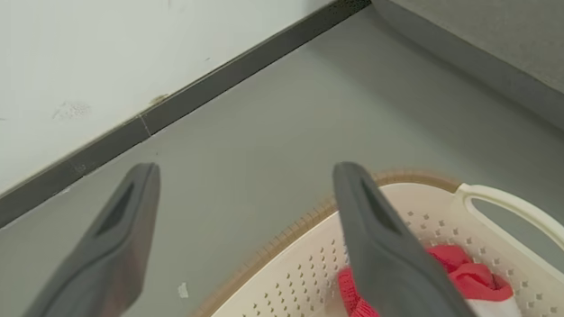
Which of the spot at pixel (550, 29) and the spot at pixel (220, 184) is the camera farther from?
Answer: spot at pixel (220, 184)
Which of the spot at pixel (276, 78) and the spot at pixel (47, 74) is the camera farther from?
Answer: spot at pixel (276, 78)
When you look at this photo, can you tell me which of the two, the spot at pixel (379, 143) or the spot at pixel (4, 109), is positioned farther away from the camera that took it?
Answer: spot at pixel (379, 143)
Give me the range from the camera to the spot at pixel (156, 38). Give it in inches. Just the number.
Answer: 20.1
